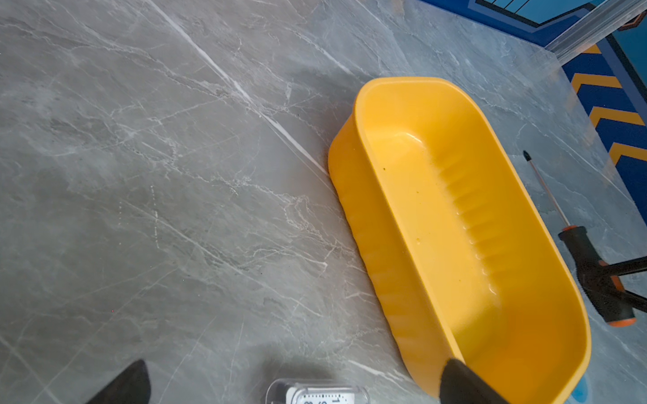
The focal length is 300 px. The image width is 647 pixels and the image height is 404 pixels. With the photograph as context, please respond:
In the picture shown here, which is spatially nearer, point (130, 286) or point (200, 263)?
point (130, 286)

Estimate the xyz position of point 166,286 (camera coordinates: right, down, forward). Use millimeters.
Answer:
(-96, 48, 175)

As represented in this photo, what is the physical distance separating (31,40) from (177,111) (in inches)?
3.83

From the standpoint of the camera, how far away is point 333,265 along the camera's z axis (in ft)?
0.78

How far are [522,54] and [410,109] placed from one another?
1.491 ft

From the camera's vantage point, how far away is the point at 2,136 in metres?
0.16

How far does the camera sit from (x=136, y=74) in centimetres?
21.4

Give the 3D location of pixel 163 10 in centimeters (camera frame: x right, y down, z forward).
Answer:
(-13.5, -15.1, 24.5)

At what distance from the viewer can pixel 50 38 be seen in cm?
19.2

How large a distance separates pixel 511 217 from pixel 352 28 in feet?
0.85

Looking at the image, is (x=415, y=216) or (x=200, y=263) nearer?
(x=200, y=263)

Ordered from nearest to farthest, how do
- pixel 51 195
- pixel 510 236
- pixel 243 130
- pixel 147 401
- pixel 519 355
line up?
pixel 147 401, pixel 51 195, pixel 243 130, pixel 519 355, pixel 510 236

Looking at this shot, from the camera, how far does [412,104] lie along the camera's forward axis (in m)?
0.29

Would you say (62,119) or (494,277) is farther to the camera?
(494,277)

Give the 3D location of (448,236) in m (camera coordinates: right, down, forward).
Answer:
(0.124, 0.033, 0.313)

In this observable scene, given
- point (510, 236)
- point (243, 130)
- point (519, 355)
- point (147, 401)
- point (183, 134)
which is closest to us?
point (147, 401)

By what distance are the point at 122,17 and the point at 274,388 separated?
275mm

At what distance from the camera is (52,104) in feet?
0.59

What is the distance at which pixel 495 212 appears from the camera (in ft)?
1.00

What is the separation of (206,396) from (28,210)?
140 millimetres

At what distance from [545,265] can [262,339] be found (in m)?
0.25

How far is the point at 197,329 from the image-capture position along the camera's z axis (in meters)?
0.18

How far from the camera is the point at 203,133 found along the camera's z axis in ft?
0.73
